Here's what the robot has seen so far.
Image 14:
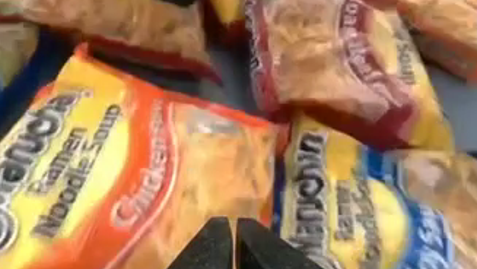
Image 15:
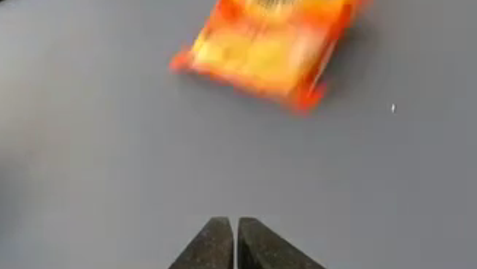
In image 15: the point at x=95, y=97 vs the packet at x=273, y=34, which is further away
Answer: The point at x=95, y=97
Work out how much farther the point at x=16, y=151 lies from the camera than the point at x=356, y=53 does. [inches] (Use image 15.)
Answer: About 2.9 inches
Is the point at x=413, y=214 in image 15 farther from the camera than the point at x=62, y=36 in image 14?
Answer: Yes
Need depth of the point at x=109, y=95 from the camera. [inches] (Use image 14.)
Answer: About 7.7 inches
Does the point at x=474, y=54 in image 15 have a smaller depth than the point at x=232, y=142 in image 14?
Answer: No
